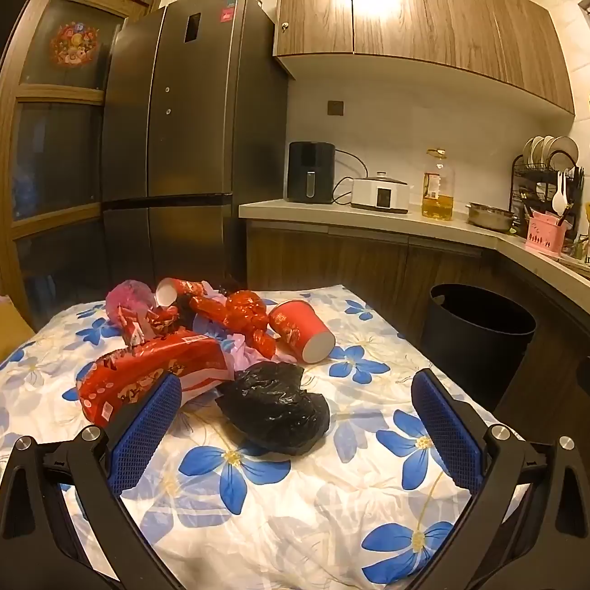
Q: If someone looks at this photo as it is, which side, left or right, should they search for the pink bag seen at (133, 295)?
A: left
Q: Swinging the camera left or right: which one points it more at the black trash bin seen at (478, 336)?
A: right
